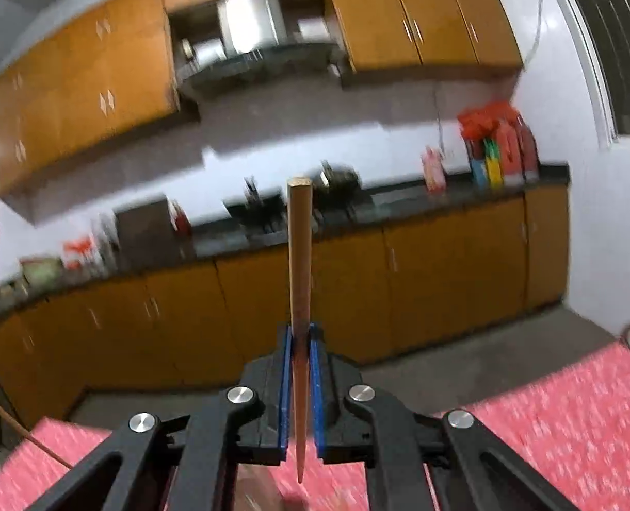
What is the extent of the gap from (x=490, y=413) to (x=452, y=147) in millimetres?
1870

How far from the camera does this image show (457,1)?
51.11 inches

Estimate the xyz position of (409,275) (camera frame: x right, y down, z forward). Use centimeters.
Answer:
(44.5, 9.6, 144.8)

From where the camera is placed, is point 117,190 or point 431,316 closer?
point 431,316

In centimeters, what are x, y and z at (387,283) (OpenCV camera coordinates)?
(33.8, 12.8, 145.1)

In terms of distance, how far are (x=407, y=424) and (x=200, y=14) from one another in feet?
6.85

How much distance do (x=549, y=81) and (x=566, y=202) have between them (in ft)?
2.34

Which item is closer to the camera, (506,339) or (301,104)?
(506,339)

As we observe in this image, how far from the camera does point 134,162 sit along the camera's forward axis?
5.951 feet

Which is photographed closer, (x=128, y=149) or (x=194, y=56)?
(x=194, y=56)

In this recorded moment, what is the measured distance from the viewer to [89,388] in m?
1.57

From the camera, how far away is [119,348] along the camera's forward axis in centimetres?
147.9

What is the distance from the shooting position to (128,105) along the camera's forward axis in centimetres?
137.7

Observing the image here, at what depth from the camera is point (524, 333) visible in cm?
147.5

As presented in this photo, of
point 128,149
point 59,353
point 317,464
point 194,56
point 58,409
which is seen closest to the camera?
point 317,464

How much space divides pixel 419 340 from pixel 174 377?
4.369 feet

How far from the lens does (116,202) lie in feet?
6.12

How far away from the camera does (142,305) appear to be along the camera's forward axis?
1.42 meters

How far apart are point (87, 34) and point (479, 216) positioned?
249.4cm

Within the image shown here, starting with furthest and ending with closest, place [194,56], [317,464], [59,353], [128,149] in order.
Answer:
1. [128,149]
2. [194,56]
3. [59,353]
4. [317,464]

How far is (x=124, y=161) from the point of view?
1809 mm

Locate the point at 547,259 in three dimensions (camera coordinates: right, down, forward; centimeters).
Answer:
(133.1, 2.9, 146.9)

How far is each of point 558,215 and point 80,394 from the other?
3066mm
